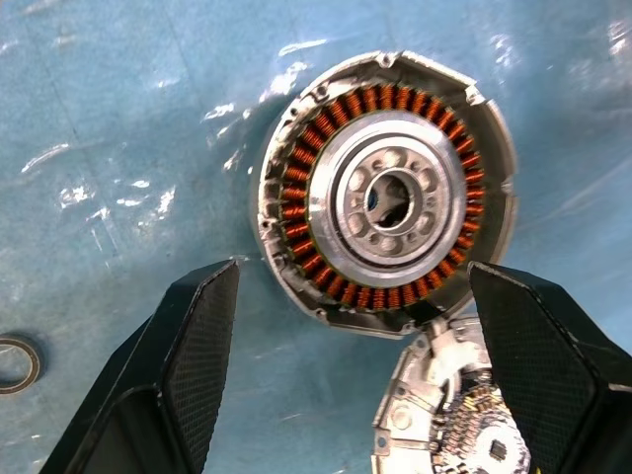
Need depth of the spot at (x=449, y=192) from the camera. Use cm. 13.9 centimeters from the camera.
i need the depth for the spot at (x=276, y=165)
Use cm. It's 12.2 centimeters away.
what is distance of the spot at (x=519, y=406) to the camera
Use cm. 8.0 centimeters from the camera.
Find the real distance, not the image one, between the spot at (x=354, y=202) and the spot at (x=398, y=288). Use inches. They're about 1.4 inches apart.
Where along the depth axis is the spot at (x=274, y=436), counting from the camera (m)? Roughly 0.166 meters.
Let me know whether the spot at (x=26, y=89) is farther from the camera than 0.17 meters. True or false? false
